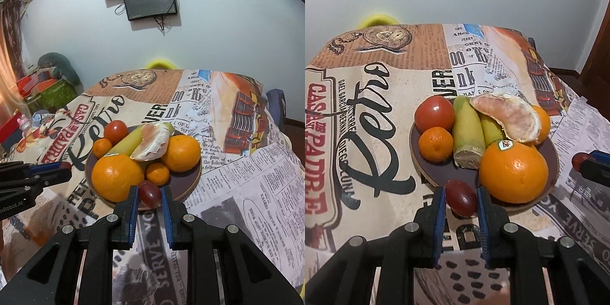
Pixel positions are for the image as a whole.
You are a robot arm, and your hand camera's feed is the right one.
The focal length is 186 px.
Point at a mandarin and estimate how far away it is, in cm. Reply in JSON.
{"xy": [435, 143], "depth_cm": 18.4}
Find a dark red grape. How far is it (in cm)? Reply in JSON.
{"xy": [461, 198], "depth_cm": 11.1}
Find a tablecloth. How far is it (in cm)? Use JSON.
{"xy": [348, 137], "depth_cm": 20.5}
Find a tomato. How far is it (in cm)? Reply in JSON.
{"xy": [434, 113], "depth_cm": 20.3}
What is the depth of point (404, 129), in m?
0.244
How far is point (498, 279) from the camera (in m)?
0.135
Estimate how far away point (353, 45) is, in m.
0.320
